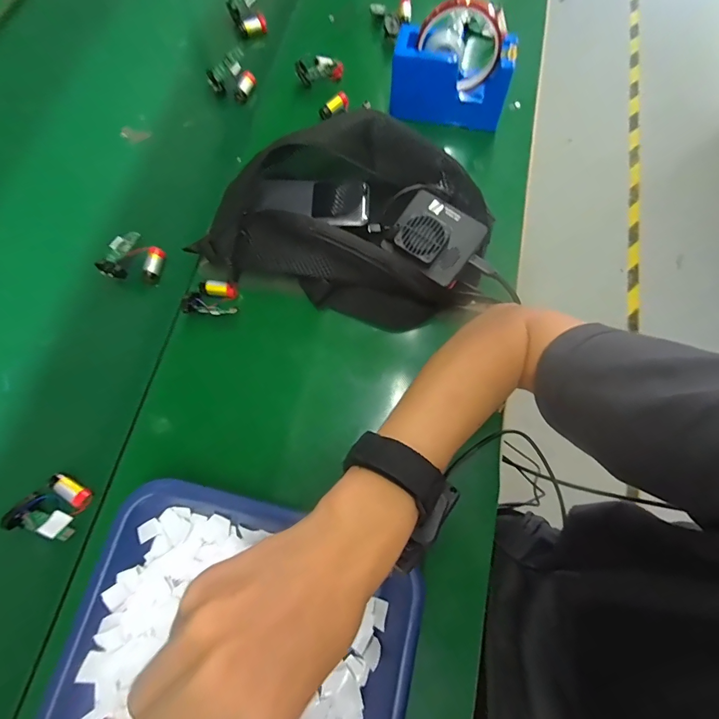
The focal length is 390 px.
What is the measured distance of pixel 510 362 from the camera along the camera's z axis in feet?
0.94

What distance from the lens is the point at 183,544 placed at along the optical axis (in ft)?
1.09

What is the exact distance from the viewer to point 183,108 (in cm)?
85.1

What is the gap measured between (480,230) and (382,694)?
1.282 feet

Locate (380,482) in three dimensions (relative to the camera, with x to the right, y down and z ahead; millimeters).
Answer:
(12, 70, 225)

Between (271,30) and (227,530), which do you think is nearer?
(227,530)

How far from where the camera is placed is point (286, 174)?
44.2 centimetres

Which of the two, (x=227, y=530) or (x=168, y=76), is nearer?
(x=227, y=530)

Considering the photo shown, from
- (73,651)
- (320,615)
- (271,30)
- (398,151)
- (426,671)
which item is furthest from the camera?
(271,30)

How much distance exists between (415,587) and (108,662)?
0.786 ft

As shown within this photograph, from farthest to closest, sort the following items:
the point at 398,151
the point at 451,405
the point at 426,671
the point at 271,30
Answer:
the point at 271,30 > the point at 398,151 > the point at 426,671 > the point at 451,405

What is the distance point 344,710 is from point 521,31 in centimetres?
111.0

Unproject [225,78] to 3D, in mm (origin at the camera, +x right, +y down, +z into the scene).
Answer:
(-172, -360, 505)

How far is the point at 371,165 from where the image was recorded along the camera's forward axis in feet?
1.24

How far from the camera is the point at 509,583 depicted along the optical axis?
364mm

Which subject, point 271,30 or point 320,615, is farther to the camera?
point 271,30

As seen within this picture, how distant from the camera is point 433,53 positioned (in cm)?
42.4

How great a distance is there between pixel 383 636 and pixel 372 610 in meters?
0.02

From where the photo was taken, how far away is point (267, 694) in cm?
14.2

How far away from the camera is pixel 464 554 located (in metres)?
0.36

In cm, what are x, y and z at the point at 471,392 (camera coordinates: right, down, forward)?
(7.6, 2.2, 26.8)

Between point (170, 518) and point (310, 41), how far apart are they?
0.77 metres

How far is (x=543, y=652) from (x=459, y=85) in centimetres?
56.9
